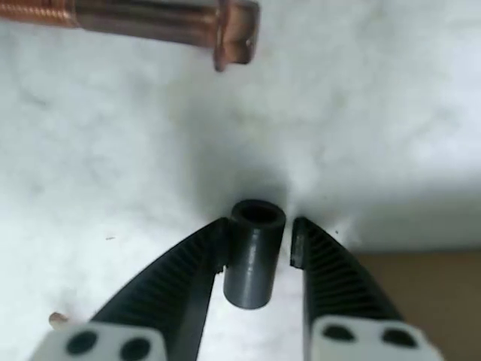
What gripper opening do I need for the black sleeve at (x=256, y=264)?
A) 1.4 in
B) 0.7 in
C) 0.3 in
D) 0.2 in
B
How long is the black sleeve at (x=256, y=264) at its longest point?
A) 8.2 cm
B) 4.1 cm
B
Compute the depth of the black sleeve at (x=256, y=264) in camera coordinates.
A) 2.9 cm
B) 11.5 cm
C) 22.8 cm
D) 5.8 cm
B
